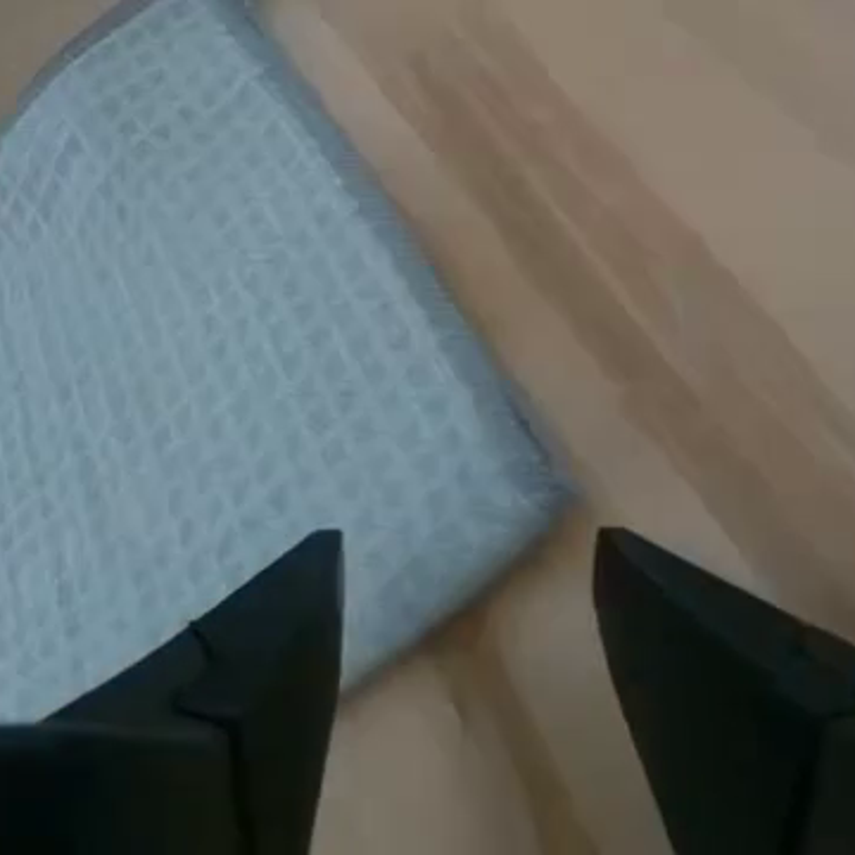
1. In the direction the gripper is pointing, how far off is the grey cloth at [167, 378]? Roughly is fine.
About 7cm along the axis.
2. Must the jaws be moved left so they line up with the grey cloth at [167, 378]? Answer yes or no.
yes
